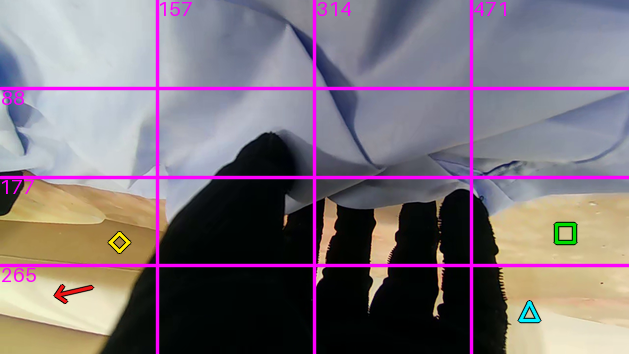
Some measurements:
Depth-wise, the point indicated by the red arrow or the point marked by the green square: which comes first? point marked by the green square
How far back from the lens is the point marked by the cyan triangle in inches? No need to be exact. 10
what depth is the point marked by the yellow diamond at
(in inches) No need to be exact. 15
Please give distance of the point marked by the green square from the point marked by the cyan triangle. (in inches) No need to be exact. 7
